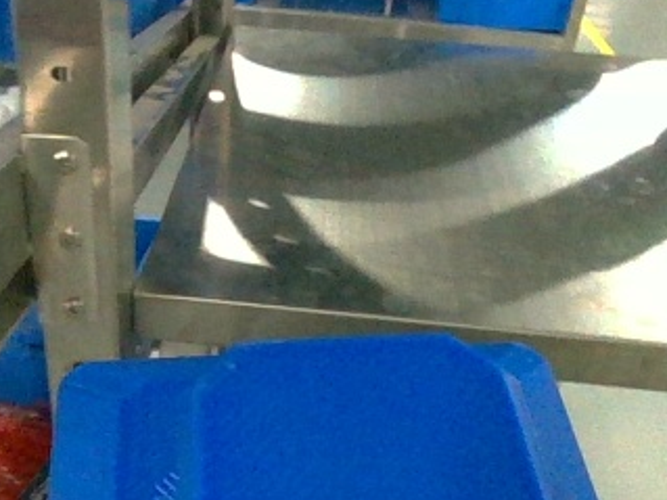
I need to know: is pixel (412,191) nearer the camera than pixel (30,285) is?
1. No 2. Yes
Answer: 1
how far past pixel (205,323) is pixel (611,208), depth-wise
1. 0.18 m 2. 0.61 m 3. 0.41 m 4. 0.27 m
Answer: 1
Estimate, in the real 3D scene, the distance from pixel (205,323) to pixel (348,42).
1. 0.11 m 2. 0.61 m 3. 0.19 m 4. 0.34 m
Answer: 2
whats closer to the camera pixel (72,415) or pixel (233,32)
1. pixel (233,32) 2. pixel (72,415)
Answer: 2
